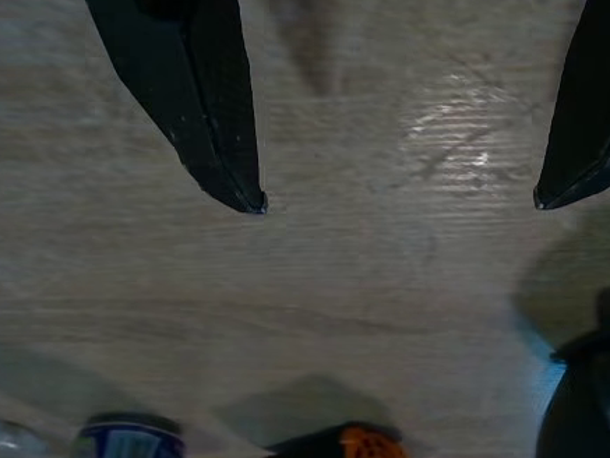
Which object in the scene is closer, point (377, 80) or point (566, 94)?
point (566, 94)

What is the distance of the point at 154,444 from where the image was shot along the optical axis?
34.4cm

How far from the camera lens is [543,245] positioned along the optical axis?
0.193 metres

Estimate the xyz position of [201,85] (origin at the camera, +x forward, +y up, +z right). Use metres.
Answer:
(0.077, 0.019, -0.014)

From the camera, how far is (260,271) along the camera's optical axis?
0.222 meters

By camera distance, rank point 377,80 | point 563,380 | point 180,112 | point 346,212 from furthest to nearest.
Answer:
1. point 563,380
2. point 346,212
3. point 377,80
4. point 180,112

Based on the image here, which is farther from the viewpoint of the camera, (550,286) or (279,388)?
(279,388)

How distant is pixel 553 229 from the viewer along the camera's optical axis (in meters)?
0.187

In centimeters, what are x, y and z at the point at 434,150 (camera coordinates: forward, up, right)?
(16.8, 2.4, 4.0)

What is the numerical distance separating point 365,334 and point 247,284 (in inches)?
2.40

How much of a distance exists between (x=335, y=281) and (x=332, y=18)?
4.30 inches

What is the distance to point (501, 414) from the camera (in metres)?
0.295

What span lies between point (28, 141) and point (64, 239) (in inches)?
1.83

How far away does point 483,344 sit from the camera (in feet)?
0.806

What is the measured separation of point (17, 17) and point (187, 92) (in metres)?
0.101

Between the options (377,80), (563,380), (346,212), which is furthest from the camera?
(563,380)

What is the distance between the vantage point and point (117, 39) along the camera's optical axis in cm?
7.2

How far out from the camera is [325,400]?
0.304 m

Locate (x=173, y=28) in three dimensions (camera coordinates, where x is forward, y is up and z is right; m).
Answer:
(0.070, 0.024, -0.016)

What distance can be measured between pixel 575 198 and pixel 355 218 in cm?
10.3

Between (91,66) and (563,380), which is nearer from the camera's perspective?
(91,66)

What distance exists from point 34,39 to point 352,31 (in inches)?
3.34

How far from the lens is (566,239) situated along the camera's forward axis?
0.189 meters
